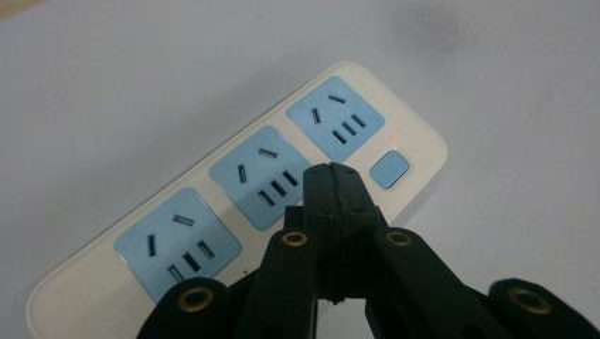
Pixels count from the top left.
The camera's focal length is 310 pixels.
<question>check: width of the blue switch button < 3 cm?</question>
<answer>yep</answer>
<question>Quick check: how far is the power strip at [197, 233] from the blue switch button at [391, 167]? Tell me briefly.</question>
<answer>Around 8.4 cm, point to point.</answer>
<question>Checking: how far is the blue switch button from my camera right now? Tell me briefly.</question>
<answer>Looks like 13.3 cm.</answer>
